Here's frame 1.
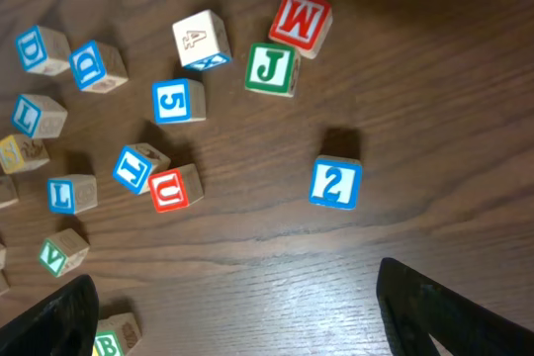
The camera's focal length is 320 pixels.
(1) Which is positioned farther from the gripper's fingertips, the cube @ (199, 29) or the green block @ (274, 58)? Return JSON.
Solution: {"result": "cube"}
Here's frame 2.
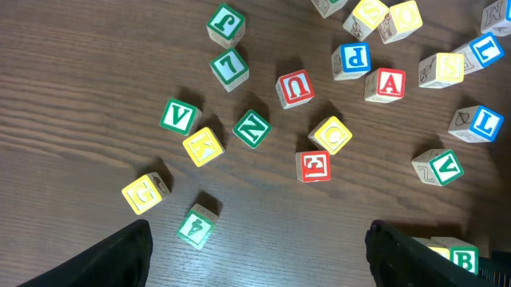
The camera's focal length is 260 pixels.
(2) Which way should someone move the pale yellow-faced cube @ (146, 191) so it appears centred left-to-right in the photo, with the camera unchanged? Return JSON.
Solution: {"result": "right"}
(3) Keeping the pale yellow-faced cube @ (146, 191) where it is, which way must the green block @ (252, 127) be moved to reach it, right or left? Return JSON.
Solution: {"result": "left"}
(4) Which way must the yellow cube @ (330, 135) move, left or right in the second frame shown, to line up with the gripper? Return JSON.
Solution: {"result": "left"}
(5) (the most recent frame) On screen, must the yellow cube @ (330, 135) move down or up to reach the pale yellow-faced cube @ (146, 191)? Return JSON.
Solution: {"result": "down"}
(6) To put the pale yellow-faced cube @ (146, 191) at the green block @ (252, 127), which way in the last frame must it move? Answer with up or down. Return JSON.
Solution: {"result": "up"}
